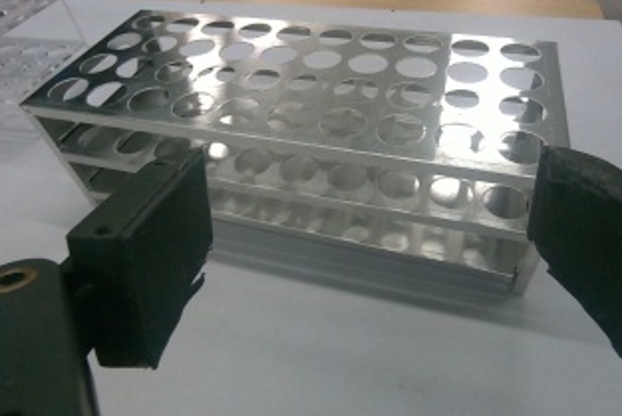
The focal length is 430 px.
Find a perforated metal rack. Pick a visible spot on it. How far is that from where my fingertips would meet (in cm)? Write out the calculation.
Where the fingertips would meet: pixel (373, 202), depth ≈ 11.2 cm
Perforated metal rack: pixel (372, 132), depth ≈ 17.2 cm
Ahead = object depth - fingertip depth = 17.2 - 11.2 = 6.0 cm
Right of the fingertips ≈ 0.4 cm
Down from the fingertips ≈ -2.4 cm
Total distance = sqrt(ahead^2 + right^2 + down^2) = sqrt(6.0^2 + 0.4^2 + (-2.4)^2) = 6.5 cm
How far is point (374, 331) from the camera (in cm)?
19.0
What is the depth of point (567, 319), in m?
0.19
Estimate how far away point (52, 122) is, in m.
0.22
